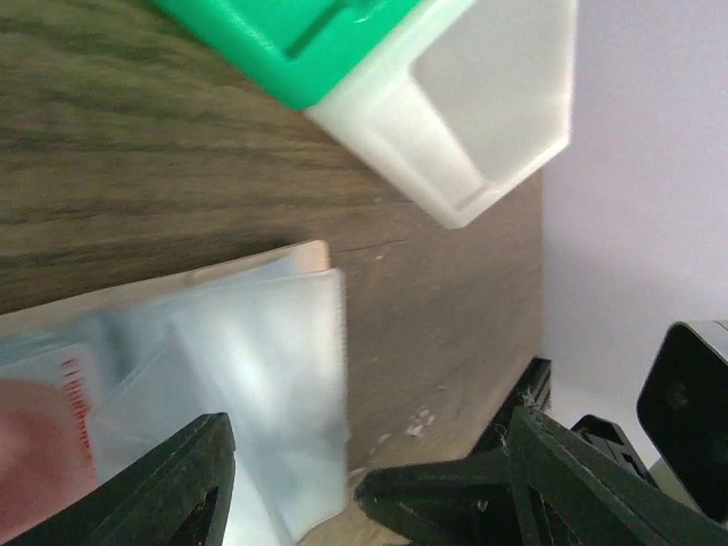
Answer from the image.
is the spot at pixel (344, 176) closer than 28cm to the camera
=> yes
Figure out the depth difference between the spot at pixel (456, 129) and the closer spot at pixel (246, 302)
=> 9.8cm
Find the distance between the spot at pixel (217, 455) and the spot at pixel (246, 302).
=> 4.9cm
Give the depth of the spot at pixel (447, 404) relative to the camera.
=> 30.5cm
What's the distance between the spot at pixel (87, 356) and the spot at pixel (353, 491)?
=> 14.7cm
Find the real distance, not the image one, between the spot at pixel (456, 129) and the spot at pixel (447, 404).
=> 18.1cm
